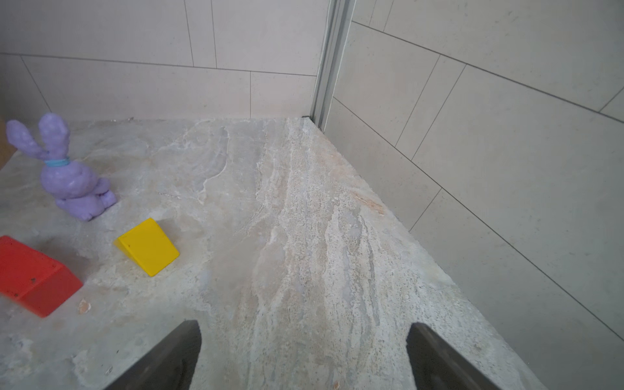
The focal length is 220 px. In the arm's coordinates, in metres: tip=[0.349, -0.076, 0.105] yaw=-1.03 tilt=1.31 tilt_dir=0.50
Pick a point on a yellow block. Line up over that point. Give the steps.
Yellow block: pixel (148, 246)
Spot straight below the gripper: (291, 386)
Offset right in the picture ≈ -0.138 m
Offset up in the picture ≈ 0.087 m
Picture right, in the arm's axes = (cos(yaw), sin(yaw)) = (cos(-1.03), sin(-1.03)) = (0.515, -0.857)
Picture up, in the arm's axes = (-sin(yaw), cos(yaw)) = (0.857, 0.515)
Move = offset right × picture right + offset up × picture up = -0.138 × (0.515, -0.857) + 0.087 × (0.857, 0.515) = (0.003, 0.163) m
Target = tip + move = (0.349, -0.076) + (0.003, 0.163) = (0.352, 0.087) m
Distance to move = √(0.003² + 0.163²) = 0.163 m
Lined up before the move (within 0.02 m)? 0.163 ≥ 0.02, so no
